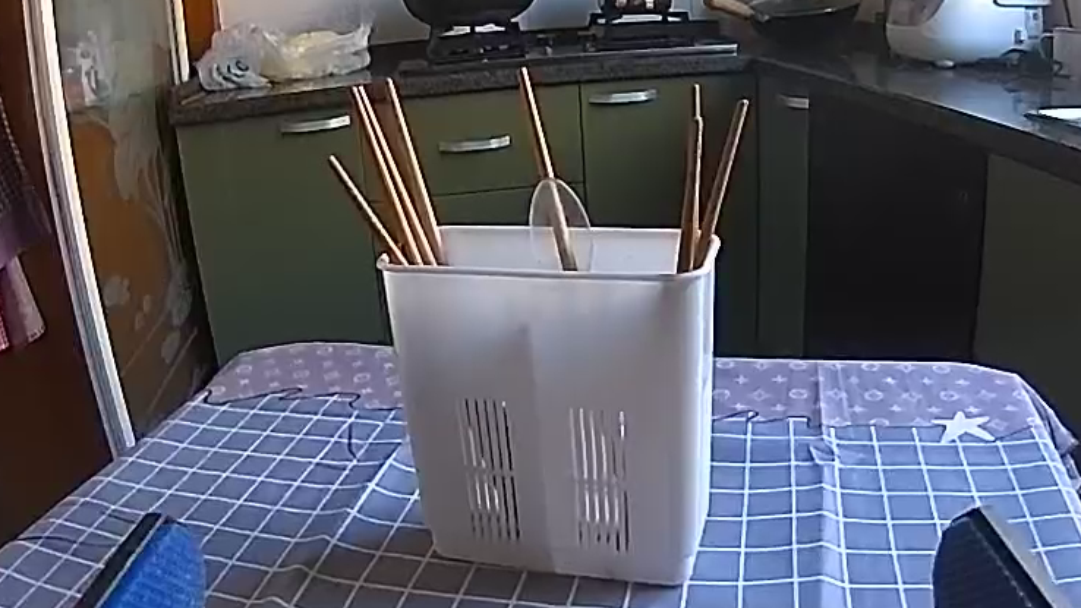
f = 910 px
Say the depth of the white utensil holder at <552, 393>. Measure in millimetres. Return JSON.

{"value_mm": 383}

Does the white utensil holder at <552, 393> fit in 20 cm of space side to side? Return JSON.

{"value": true}

